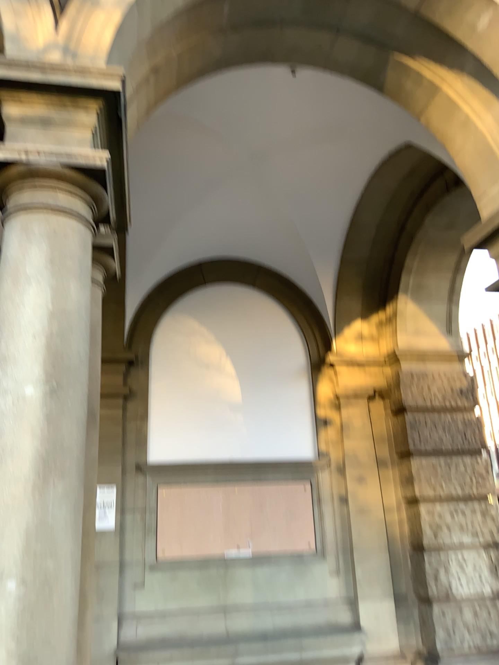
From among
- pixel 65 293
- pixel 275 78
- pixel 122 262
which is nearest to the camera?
pixel 65 293

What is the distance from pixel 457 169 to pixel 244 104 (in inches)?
71.1

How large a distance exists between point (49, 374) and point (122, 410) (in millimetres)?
902

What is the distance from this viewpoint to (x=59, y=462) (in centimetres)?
194

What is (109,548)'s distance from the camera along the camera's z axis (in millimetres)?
2578

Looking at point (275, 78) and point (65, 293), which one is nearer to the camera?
point (65, 293)

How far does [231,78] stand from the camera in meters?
4.30

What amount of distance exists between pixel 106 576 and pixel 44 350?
3.85 ft

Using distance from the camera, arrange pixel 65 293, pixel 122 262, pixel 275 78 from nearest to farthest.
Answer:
1. pixel 65 293
2. pixel 122 262
3. pixel 275 78

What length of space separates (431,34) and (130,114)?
2067 mm

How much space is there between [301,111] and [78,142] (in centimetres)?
278

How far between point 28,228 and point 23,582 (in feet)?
4.26

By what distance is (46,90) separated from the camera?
236 cm

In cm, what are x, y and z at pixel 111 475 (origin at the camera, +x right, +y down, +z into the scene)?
(-68, 74, 274)

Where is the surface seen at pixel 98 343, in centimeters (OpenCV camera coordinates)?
(-81, 9, 297)

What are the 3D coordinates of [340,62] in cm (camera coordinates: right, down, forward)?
(69, -196, 410)

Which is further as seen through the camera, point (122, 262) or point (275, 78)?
point (275, 78)

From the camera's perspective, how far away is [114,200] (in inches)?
110

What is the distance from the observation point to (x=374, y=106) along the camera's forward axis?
14.8 ft

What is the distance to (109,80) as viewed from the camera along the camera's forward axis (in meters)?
2.39

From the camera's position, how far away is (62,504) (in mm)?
1932

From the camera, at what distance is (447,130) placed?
13.1 ft
